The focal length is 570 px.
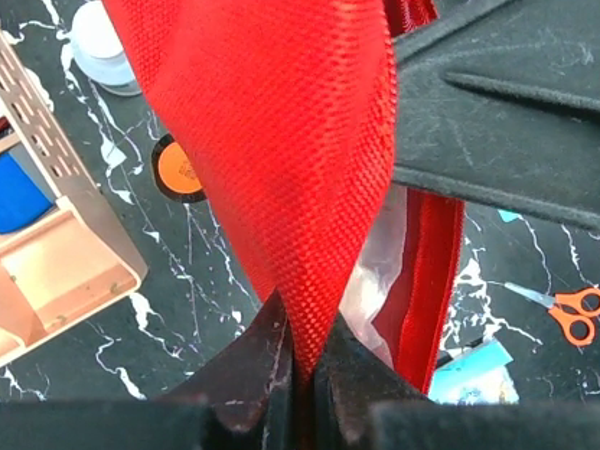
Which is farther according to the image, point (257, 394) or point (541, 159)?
point (541, 159)

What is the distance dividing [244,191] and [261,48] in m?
0.03

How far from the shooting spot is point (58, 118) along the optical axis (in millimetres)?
383

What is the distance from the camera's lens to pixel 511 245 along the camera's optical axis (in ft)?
1.45

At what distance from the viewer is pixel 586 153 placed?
11.2cm

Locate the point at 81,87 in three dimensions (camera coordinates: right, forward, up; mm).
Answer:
(-147, 383, 93)

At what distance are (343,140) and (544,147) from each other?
0.158 ft

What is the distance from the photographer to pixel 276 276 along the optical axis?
108mm

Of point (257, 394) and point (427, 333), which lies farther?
point (427, 333)

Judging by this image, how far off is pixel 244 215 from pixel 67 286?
1.072 ft

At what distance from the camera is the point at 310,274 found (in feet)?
0.33

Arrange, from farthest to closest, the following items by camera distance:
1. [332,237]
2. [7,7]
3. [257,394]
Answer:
[7,7], [332,237], [257,394]

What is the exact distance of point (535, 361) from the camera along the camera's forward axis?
0.46 m

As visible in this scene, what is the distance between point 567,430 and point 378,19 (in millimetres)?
66

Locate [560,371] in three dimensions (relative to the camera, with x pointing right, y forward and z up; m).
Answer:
(0.215, 0.460, -0.121)

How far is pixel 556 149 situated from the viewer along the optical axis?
0.368ft

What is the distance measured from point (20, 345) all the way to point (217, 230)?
146 millimetres

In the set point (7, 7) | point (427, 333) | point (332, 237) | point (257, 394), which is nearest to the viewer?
point (257, 394)

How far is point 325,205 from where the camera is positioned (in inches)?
3.71

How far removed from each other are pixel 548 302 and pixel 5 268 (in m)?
0.41

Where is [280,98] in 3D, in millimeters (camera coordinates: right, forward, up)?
(-3, 90, 20)

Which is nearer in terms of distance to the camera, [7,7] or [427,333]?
[427,333]

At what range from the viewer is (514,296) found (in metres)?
0.45
